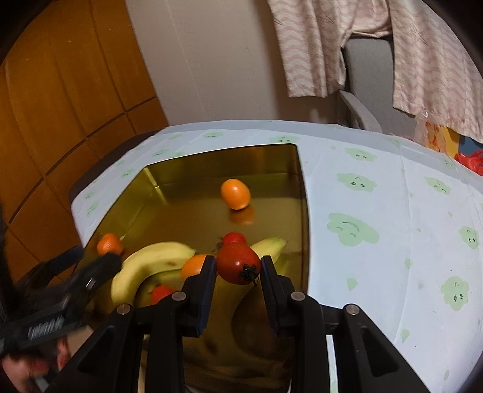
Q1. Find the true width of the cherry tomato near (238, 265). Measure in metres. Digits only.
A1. 0.028

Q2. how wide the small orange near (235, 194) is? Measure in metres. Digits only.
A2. 0.034

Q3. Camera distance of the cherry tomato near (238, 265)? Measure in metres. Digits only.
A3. 0.109

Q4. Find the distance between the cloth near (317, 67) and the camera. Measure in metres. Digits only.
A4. 0.679

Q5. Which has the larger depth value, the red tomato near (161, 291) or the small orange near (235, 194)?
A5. small orange

